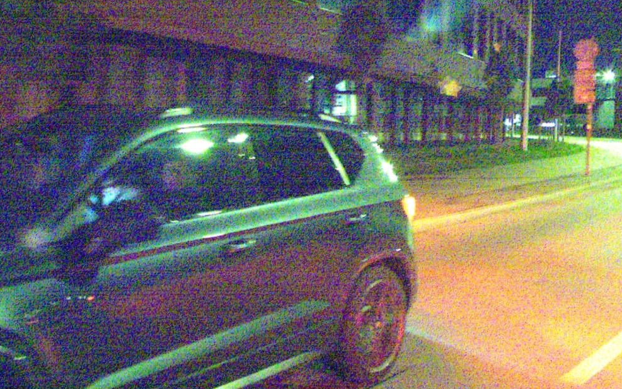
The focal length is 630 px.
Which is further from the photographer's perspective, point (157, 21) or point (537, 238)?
point (157, 21)

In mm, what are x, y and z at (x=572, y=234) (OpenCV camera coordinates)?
(3541, 492, 9700)

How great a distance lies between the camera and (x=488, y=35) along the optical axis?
34.9 metres

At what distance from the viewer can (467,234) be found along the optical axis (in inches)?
369

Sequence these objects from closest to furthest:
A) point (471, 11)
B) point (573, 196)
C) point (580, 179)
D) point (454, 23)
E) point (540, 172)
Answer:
1. point (573, 196)
2. point (580, 179)
3. point (540, 172)
4. point (454, 23)
5. point (471, 11)

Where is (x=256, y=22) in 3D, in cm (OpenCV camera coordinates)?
(-150, -464, 1732)

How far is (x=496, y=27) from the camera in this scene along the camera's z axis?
119 ft

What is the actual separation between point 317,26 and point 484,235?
39.5 feet

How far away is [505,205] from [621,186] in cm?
704

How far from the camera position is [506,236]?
9.27m

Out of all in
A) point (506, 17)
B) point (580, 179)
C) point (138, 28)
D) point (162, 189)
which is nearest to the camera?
point (162, 189)

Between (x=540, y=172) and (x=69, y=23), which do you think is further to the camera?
(x=540, y=172)

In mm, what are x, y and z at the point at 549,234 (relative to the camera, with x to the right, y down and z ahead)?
(3219, 484, 9615)

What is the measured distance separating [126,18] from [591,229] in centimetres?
1042

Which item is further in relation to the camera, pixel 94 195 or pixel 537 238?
pixel 537 238

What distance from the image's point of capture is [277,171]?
10.6ft

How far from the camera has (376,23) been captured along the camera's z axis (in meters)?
17.5

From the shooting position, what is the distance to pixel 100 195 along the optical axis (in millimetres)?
4109

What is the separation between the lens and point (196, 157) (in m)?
3.31

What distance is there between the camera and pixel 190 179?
3362 millimetres

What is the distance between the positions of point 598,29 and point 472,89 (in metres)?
18.8

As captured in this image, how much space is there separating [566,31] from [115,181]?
208ft

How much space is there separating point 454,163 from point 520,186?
20.2 ft
